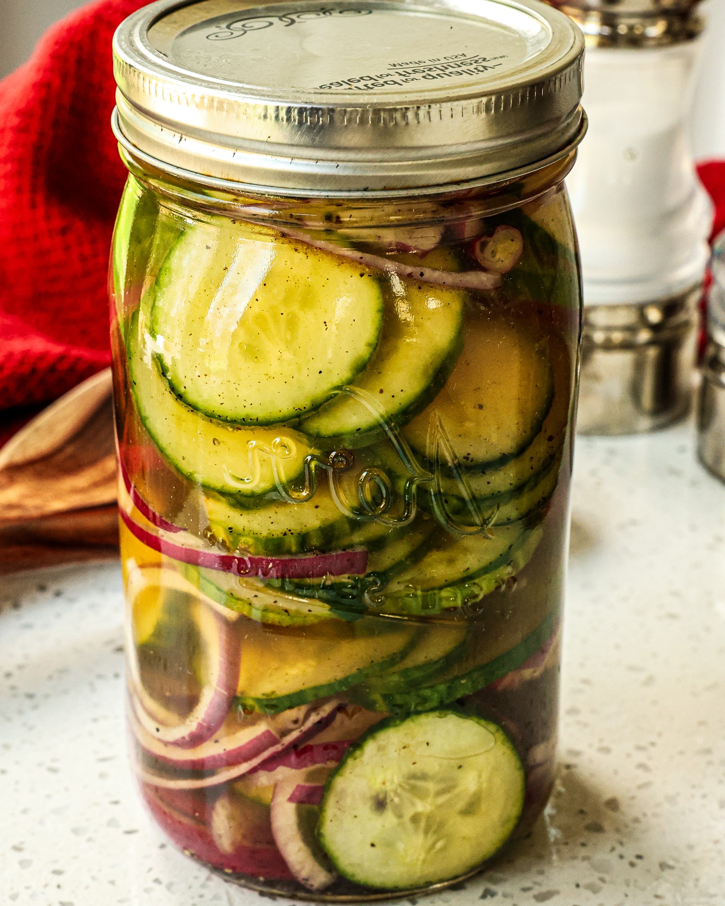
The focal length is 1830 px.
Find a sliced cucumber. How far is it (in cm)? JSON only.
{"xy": [260, 322], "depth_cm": 37.6}
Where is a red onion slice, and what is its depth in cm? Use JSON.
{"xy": [250, 562], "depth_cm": 39.6}
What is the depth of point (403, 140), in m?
0.36
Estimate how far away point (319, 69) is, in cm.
38.2
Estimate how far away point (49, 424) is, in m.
0.55
